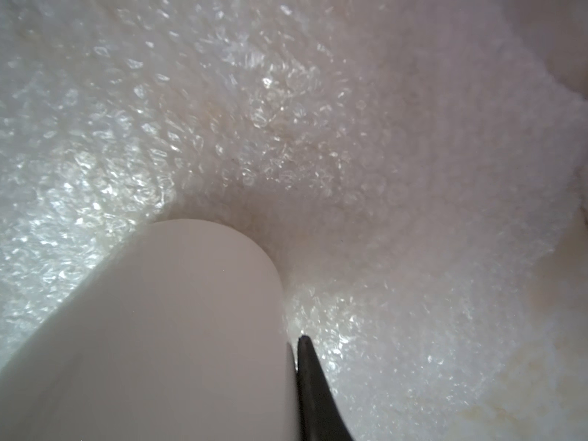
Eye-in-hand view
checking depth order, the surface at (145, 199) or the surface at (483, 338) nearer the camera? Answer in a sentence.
Of the two, the surface at (145, 199) and the surface at (483, 338), the one nearest the camera is the surface at (145, 199).
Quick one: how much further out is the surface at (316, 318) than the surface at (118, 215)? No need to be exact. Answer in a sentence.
The depth of the surface at (316, 318) minus the depth of the surface at (118, 215) comes out to 0.03 m.
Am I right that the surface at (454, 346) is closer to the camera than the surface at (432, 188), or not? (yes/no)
no
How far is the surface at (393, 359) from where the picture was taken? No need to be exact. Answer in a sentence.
Seen from the camera, the surface at (393, 359) lies at a depth of 0.16 m.
